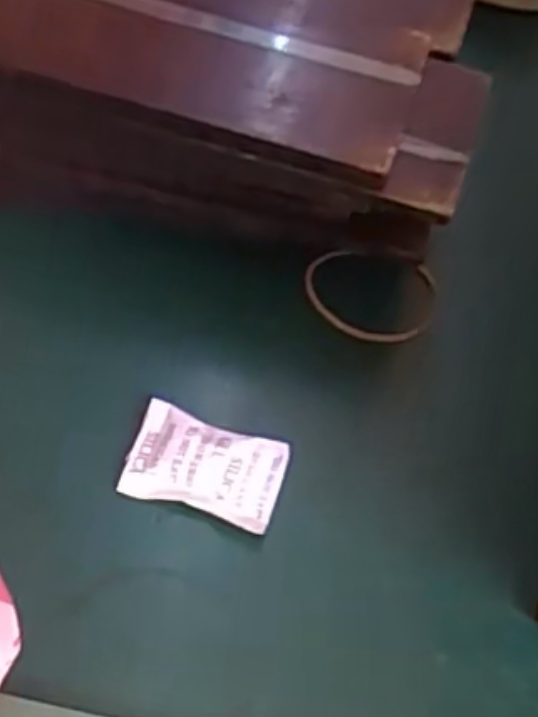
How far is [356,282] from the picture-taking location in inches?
13.52

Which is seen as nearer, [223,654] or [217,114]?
[223,654]

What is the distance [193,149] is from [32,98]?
0.171 feet

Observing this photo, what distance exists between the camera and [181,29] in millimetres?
309

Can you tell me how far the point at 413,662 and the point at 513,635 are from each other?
0.032 m

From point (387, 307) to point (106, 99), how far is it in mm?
119

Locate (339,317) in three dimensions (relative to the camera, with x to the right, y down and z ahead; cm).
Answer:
(2.4, -1.3, 33.3)

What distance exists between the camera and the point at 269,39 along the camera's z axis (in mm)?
313

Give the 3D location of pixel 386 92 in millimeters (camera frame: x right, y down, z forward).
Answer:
(36, -82, 309)

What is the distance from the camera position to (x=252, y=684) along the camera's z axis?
0.257 m

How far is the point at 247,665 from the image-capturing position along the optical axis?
261mm

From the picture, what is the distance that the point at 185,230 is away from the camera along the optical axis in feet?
1.076

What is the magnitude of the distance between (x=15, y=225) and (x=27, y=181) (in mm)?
16

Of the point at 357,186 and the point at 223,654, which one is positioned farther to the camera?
the point at 357,186

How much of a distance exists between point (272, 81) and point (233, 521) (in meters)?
0.136

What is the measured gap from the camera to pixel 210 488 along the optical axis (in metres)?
0.287

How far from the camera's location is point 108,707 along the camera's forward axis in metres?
0.246

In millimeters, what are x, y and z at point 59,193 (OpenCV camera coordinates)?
(-72, -55, 325)

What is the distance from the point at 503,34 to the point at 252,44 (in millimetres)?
162

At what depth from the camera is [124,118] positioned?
0.955 feet
